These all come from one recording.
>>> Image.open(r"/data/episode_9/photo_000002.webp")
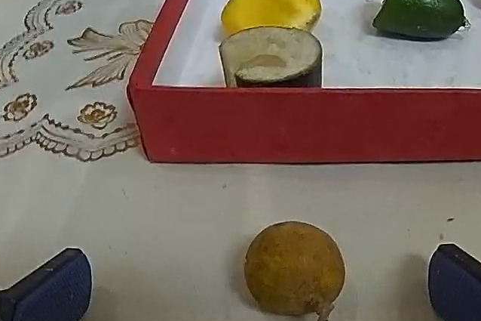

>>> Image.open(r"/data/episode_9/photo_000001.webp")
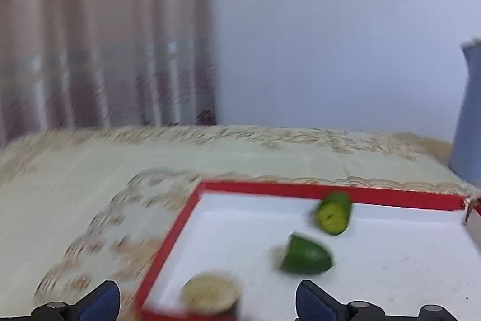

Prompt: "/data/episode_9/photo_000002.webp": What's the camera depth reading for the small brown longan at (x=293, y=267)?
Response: Somewhere near 14.1 centimetres.

